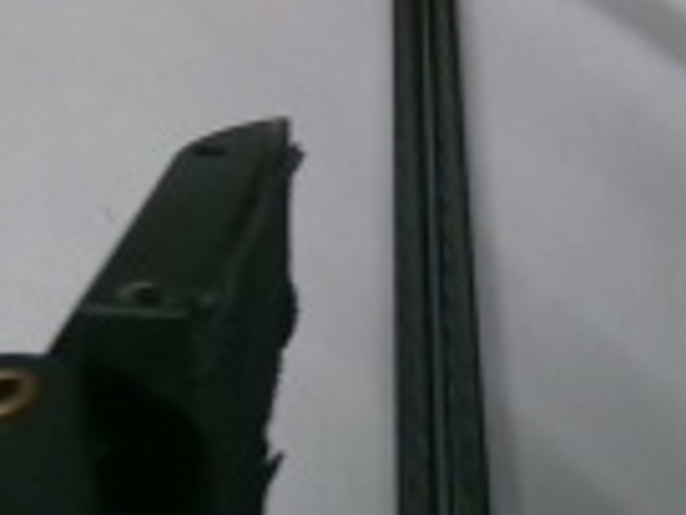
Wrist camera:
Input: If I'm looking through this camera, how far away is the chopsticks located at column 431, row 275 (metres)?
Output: 0.152
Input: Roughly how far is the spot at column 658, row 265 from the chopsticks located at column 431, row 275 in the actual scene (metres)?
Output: 0.031
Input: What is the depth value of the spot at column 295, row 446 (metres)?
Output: 0.146
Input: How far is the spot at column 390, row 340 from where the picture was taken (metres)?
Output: 0.150
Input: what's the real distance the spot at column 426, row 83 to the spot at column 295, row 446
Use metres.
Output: 0.056
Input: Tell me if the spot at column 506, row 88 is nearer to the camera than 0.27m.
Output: yes
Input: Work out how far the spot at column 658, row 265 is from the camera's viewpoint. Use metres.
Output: 0.150
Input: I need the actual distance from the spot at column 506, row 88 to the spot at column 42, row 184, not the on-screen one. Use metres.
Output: 0.071
